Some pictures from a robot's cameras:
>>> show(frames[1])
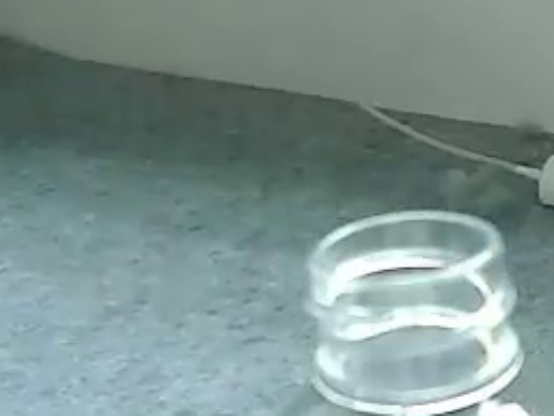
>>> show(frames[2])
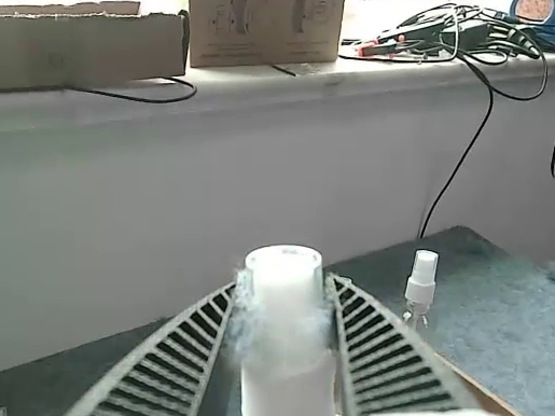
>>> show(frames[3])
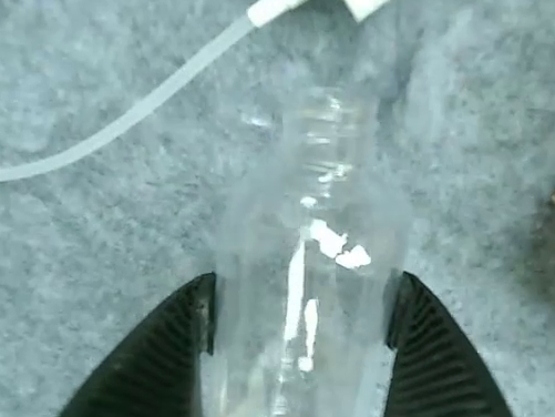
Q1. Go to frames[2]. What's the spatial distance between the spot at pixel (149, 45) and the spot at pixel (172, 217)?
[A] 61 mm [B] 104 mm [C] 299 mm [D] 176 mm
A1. D

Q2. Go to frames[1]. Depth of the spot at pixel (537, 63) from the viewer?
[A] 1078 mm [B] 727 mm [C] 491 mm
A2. C

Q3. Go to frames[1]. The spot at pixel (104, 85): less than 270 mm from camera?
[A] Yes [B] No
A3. B

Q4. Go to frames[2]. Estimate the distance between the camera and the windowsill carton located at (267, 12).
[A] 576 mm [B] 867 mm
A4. A

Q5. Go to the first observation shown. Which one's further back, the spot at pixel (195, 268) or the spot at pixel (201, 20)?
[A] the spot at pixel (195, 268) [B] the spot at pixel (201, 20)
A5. B

